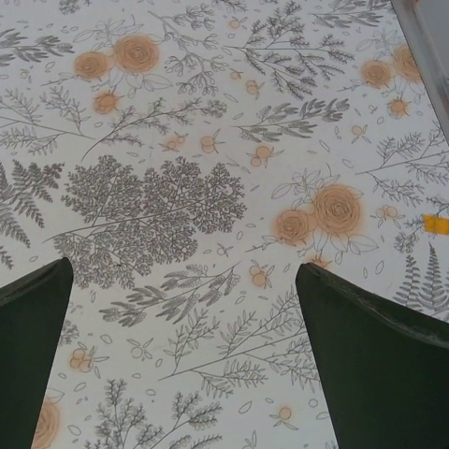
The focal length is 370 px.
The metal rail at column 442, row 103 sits 0.33 m from the gripper's fingertips.
